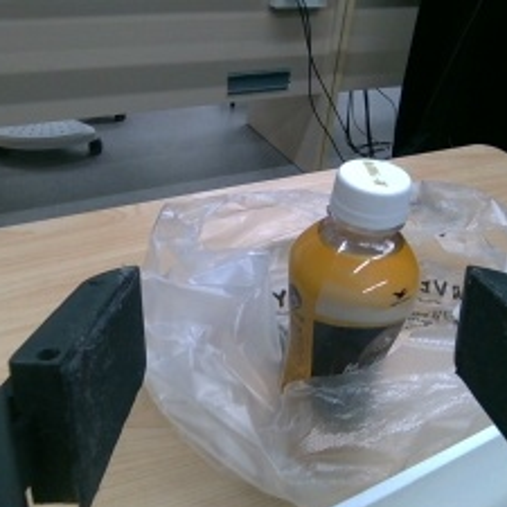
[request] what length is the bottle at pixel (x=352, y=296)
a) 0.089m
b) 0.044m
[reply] a
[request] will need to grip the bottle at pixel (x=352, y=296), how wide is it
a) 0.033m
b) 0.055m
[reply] b
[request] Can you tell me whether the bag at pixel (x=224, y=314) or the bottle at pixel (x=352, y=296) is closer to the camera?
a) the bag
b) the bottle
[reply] b
